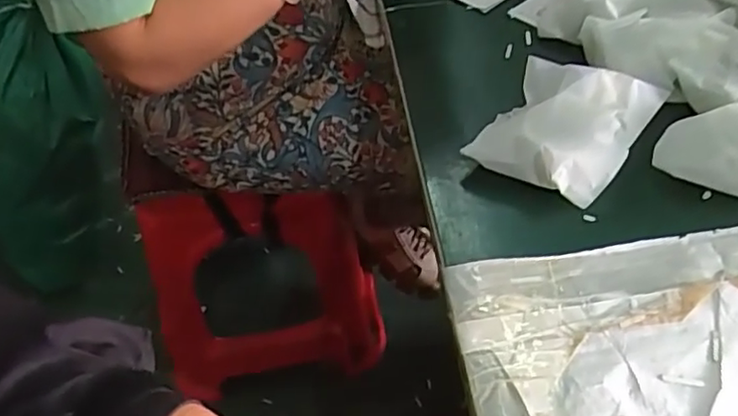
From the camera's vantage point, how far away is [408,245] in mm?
1115

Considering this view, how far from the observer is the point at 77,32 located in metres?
0.53

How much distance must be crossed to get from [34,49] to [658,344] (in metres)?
1.05

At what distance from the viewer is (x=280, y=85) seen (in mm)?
743

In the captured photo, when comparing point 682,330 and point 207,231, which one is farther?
point 207,231

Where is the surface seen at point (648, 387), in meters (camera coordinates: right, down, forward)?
(0.141, 0.090, 0.325)

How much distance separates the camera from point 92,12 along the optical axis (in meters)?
0.52

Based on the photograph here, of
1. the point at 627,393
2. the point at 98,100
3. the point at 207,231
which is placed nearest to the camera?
the point at 627,393

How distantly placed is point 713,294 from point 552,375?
106 millimetres

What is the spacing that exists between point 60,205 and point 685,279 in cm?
109.1

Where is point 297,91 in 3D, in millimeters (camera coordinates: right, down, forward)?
(-84, -138, 754)

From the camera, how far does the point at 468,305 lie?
0.37m

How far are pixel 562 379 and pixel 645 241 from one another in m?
0.11

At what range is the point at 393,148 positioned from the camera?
732 mm

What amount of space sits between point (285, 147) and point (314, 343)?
45.3 cm

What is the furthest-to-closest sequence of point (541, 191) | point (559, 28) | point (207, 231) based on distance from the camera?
point (207, 231) > point (559, 28) > point (541, 191)

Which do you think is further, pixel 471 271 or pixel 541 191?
pixel 541 191

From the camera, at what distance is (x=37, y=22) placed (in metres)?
1.02

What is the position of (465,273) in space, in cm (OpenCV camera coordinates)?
(5.7, 3.9, 38.2)

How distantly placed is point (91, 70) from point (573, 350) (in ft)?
3.36

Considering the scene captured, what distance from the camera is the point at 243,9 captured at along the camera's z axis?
535mm

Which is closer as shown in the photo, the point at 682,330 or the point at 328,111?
the point at 682,330

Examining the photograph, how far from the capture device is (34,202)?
1.15 metres
